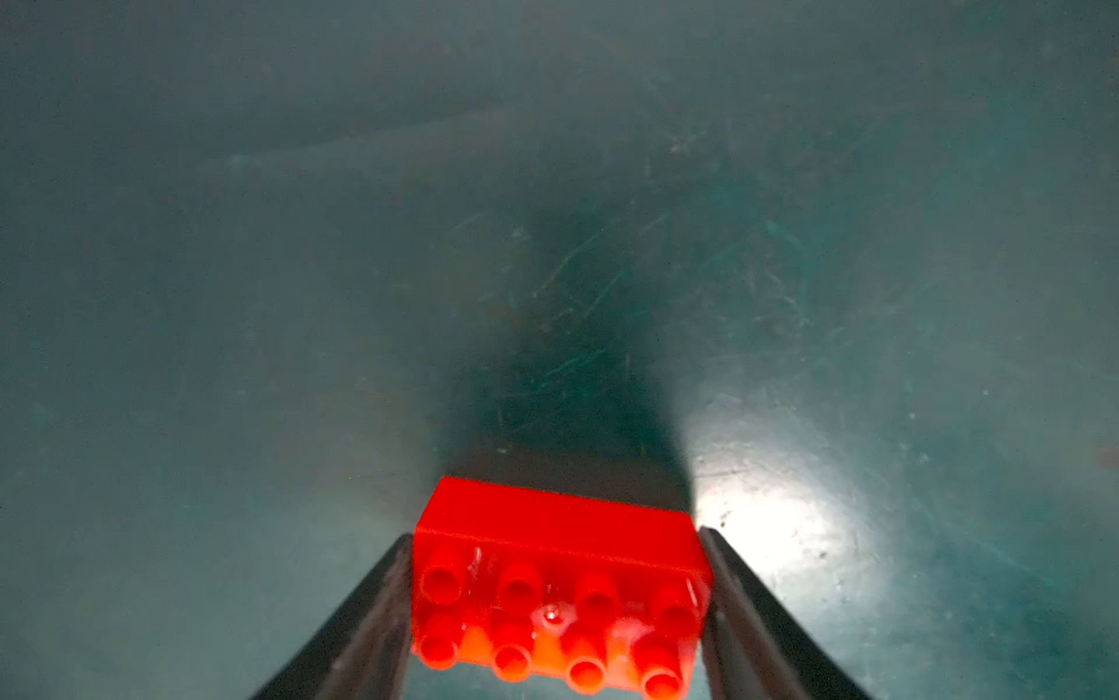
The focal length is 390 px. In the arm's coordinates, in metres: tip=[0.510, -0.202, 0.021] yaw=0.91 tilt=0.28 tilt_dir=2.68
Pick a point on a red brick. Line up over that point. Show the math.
Red brick: at (559, 581)
Going straight down, the gripper lands at: (555, 562)
Gap right in the picture ~ 0.002 m
Gap up in the picture ~ 0.009 m, ignoring height (the point only appears below the landing spot because of the viewpoint)
Picture right, in the arm's axes = (cos(yaw), sin(yaw)) = (cos(0.91), sin(0.91)) = (0.614, 0.790)
Picture up, in the arm's axes = (-sin(yaw), cos(yaw)) = (-0.790, 0.614)
Move = gap right * picture right + gap up * picture up = 0.002 * (0.614, 0.790) + 0.009 * (-0.790, 0.614) = (-0.006, 0.007) m
Target = tip + move = (0.510, -0.202) + (-0.006, 0.007) = (0.504, -0.195) m
Length of the move = sqrt((-0.006)**2 + 0.007**2) = 0.009 m
Lined up before the move (within 0.02 m)? 0.009 < 0.02, so yes
